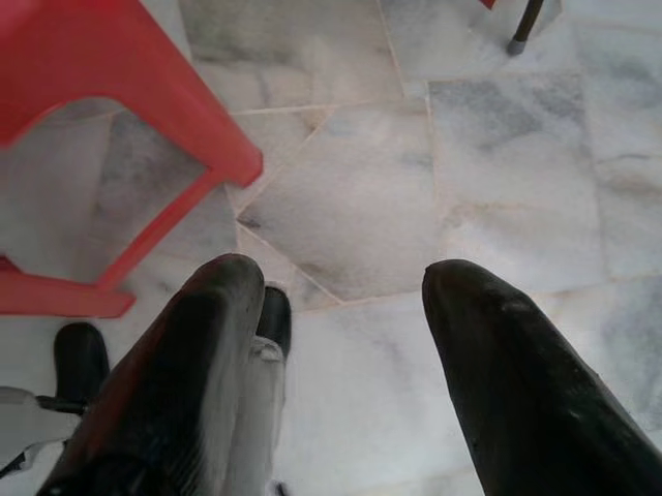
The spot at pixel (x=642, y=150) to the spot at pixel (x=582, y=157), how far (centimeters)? 10.8 cm
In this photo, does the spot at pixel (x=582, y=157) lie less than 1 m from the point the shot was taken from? yes
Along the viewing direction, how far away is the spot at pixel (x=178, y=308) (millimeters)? 70 mm
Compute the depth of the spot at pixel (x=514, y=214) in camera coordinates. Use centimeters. 68.3 cm
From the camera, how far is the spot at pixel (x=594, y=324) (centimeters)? 68.2 cm
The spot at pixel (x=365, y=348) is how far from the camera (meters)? 0.651 m
